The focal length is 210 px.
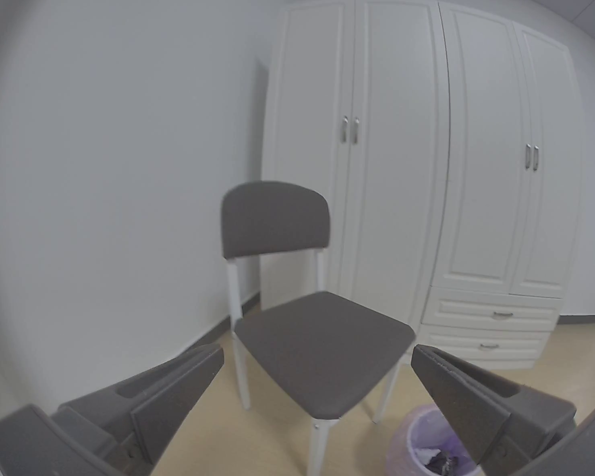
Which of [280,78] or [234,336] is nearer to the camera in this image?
[234,336]

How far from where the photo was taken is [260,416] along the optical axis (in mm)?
614

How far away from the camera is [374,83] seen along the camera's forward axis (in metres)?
0.70

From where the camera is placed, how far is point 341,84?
2.455 ft

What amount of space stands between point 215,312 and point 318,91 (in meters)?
1.17

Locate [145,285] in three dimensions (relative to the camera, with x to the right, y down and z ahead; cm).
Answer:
(-55.8, 16.6, 66.0)

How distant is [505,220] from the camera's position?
0.61 meters

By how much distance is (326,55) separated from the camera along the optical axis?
0.74 m

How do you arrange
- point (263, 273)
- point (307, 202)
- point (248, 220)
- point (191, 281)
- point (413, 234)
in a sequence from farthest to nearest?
1. point (263, 273)
2. point (191, 281)
3. point (413, 234)
4. point (307, 202)
5. point (248, 220)

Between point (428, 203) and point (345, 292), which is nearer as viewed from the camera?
point (428, 203)

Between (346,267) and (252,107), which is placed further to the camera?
(252,107)

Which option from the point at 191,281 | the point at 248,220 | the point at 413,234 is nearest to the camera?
the point at 248,220

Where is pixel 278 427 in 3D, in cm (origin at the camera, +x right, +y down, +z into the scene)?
(-8.2, 66.7, 57.3)

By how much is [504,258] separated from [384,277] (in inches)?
21.41

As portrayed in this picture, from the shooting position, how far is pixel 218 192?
98.9 cm

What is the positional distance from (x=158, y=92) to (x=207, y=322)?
1024mm

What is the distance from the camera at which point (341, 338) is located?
0.47 metres

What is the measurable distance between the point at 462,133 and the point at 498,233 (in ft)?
1.43

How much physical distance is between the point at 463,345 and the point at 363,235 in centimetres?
74.1

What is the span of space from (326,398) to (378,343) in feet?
0.69

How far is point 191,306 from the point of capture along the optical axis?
87.5cm

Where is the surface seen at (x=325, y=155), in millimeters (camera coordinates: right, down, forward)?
(113, -344, 830)

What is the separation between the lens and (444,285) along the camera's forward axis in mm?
741
